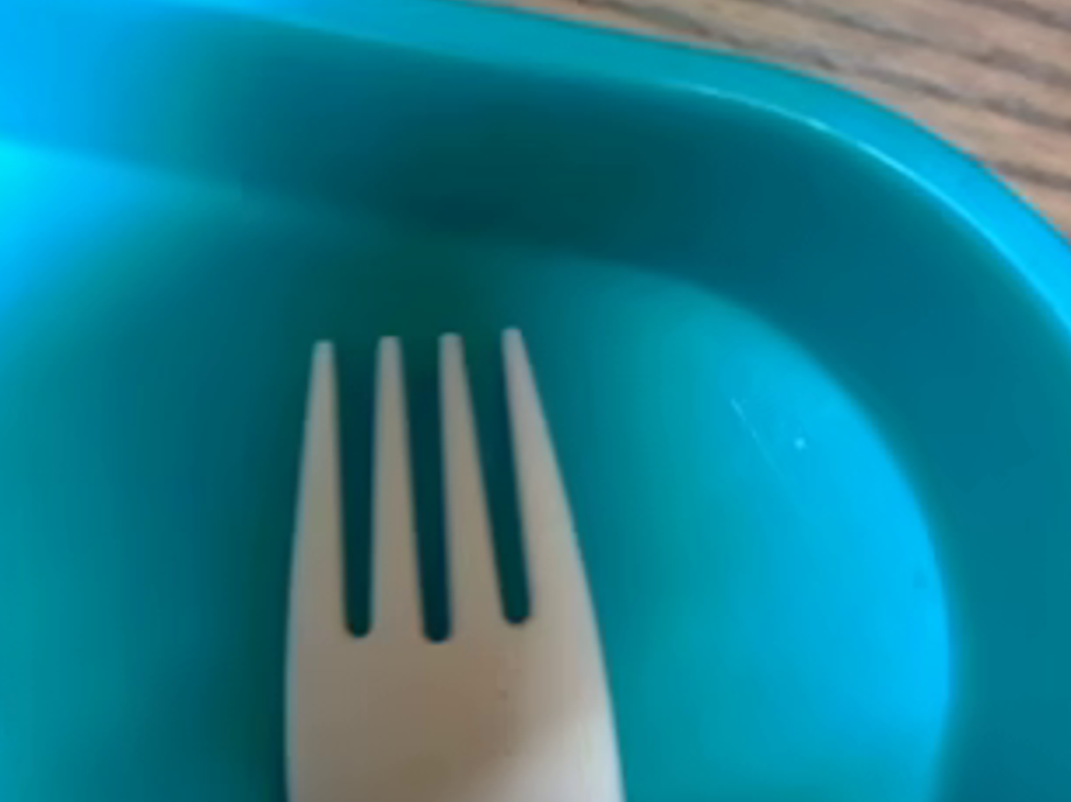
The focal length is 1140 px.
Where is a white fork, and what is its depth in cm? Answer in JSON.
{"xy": [453, 754], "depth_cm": 8.5}
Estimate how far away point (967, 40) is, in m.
0.10
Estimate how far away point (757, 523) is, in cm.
9.5
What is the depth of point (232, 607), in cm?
9.7
